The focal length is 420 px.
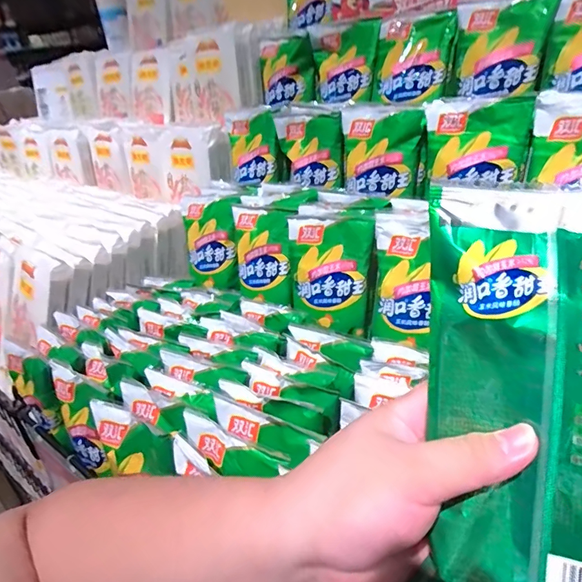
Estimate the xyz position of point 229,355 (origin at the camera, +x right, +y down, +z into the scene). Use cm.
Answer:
(-6.7, 7.0, 45.5)

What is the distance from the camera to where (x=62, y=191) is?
0.810m

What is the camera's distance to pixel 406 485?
0.180 meters

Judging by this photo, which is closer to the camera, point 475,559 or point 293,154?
point 475,559

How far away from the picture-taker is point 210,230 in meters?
0.606

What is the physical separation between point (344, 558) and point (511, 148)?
433mm

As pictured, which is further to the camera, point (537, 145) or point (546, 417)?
point (537, 145)

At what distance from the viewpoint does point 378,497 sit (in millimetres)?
180

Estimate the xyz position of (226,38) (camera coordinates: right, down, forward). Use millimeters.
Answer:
(-96, -375, 620)

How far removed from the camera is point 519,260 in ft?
0.610

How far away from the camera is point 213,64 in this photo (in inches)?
26.71

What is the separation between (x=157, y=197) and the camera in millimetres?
794

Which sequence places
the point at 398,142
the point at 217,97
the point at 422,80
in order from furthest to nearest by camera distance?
the point at 217,97, the point at 422,80, the point at 398,142

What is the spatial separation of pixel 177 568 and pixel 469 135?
47.2 centimetres

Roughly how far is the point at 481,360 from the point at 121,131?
78.7 centimetres

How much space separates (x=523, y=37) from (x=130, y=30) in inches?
34.56

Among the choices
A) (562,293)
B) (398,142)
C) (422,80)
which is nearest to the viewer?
(562,293)

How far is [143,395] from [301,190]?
334 millimetres

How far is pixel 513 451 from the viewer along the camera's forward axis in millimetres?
179

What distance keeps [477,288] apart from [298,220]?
34.0cm

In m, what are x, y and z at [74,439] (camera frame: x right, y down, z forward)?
(-0.228, 0.157, 0.440)

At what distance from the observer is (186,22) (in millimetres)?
940

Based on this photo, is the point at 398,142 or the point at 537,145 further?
the point at 398,142
